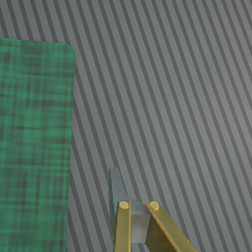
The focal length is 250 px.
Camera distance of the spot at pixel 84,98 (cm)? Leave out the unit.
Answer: 23.2
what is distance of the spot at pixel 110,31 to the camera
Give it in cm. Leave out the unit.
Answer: 25.0
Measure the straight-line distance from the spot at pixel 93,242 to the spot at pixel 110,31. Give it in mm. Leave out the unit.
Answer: 196
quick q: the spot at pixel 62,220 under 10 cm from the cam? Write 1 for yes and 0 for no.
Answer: 0
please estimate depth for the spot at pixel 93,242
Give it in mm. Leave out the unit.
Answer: 210
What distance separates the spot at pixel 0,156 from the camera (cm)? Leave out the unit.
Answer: 20.2
